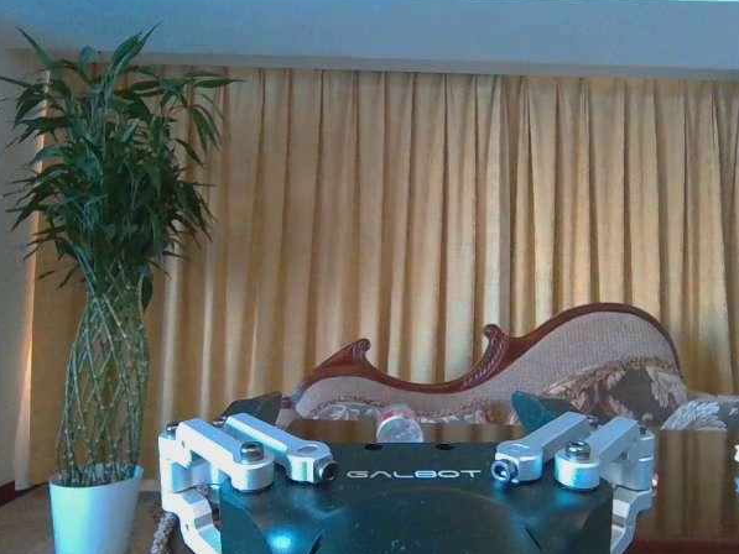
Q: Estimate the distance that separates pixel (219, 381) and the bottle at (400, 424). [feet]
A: approx. 6.9 ft
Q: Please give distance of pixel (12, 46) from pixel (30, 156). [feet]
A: approx. 1.7 ft
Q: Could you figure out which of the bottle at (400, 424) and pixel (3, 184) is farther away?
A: pixel (3, 184)
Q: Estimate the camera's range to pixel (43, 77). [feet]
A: approx. 8.6 ft
